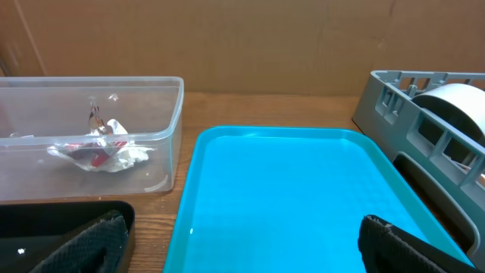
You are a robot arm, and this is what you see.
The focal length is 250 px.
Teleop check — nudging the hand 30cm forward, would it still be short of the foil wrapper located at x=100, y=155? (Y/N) N
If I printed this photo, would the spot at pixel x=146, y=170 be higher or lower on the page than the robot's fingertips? The spot at pixel x=146, y=170 is higher in the photo.
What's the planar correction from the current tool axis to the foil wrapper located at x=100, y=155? Move the gripper 15.8cm to the left and 6.6cm down.
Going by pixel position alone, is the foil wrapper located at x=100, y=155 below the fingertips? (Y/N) N.
